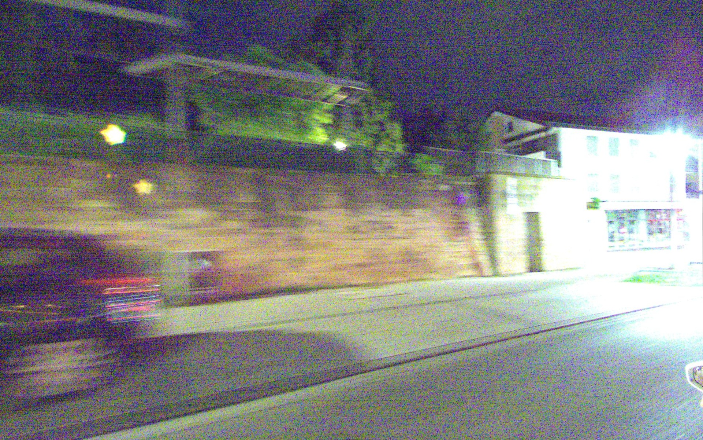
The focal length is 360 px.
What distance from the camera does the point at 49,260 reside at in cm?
325

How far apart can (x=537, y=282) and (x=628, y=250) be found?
58.3 ft

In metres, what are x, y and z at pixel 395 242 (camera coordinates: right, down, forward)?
(1.16, 0.54, 10.08)

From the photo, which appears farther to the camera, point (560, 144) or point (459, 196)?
point (560, 144)

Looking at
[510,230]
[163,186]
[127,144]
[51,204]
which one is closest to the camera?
[51,204]

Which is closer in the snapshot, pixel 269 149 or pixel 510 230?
pixel 269 149

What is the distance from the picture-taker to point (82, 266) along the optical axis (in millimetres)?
3362

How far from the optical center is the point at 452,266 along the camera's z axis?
1120 centimetres

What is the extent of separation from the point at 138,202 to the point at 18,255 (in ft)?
13.4

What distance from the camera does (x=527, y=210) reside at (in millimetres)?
13820

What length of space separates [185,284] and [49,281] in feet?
12.5

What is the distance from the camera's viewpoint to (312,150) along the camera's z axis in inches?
420

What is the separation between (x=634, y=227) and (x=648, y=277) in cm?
1885

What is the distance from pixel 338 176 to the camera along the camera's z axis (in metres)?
9.27

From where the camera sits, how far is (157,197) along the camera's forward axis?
7.06 meters

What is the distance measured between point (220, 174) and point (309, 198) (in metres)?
2.11

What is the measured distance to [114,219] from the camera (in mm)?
6691

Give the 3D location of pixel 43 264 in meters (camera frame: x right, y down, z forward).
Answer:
(-2.75, 0.36, 3.20)

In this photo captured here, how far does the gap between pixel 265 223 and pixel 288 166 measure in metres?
2.86

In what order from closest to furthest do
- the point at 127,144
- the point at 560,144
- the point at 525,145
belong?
1. the point at 127,144
2. the point at 560,144
3. the point at 525,145

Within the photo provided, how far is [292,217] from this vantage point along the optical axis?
8.52m

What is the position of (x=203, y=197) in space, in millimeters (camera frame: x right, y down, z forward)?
(-3156, -513, 7531)

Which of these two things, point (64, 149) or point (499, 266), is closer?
point (64, 149)
